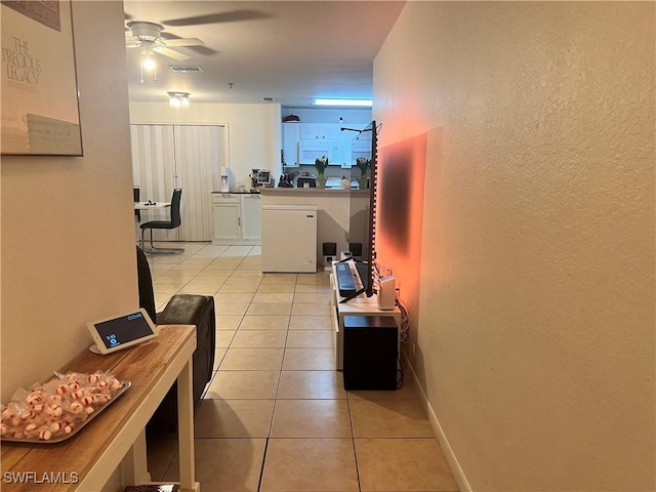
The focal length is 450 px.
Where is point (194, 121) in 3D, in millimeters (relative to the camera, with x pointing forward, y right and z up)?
(7523, -2249, 2094)

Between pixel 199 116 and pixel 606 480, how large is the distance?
7631mm

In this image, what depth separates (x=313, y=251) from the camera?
550 centimetres

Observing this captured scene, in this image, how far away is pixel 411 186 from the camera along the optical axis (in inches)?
106

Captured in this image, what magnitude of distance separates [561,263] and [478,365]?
68cm

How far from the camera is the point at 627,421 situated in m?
0.85

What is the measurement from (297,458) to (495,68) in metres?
1.79

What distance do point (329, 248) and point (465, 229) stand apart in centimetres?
412

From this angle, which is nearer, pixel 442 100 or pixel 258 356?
pixel 442 100

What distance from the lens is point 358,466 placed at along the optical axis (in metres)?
1.98

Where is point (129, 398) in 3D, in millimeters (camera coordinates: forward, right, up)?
(1066, -473, -363)

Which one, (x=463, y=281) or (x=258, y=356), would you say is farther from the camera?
(x=258, y=356)

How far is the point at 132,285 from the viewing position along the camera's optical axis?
1.58 meters

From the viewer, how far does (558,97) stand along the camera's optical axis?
3.65 ft

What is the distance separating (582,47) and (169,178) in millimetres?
7386

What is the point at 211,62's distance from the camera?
14.7ft

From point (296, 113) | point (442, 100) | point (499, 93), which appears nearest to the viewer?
point (499, 93)

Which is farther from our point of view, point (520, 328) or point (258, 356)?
point (258, 356)

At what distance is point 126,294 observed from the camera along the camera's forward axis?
5.03 feet

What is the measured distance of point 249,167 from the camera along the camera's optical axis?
25.1 ft

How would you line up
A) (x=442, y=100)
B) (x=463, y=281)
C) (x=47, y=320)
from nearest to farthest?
(x=47, y=320), (x=463, y=281), (x=442, y=100)

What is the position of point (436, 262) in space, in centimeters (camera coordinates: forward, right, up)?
(218, 53, -8)

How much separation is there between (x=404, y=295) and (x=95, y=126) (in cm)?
218
